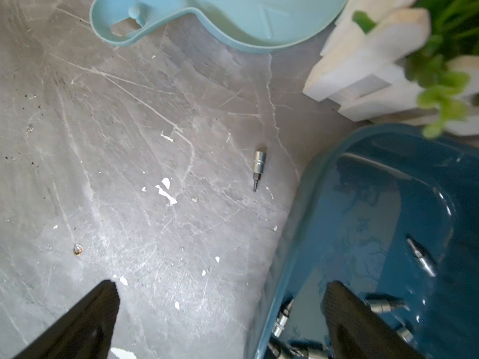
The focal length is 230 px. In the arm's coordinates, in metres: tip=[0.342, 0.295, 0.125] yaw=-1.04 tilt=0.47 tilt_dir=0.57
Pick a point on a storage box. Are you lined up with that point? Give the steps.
Storage box: at (377, 186)
Spot straight below the gripper: (221, 221)
Offset right in the picture ≈ 0.141 m
Offset up in the picture ≈ 0.032 m
Picture right, in the arm's axes = (cos(yaw), sin(yaw)) = (cos(-1.04), sin(-1.04)) = (0.506, -0.862)
Picture up, in the arm's axes = (-sin(yaw), cos(yaw)) = (0.862, 0.506)
Move = offset right · picture right + offset up · picture up = 0.141 · (0.506, -0.862) + 0.032 · (0.862, 0.506) = (0.099, -0.105) m
Target = tip + move = (0.342, 0.295) + (0.099, -0.105) = (0.441, 0.190) m
Distance to move = √(0.099² + (-0.105)²) = 0.144 m
Lined up (within 0.02 m)? 0.144 ≥ 0.02, so no
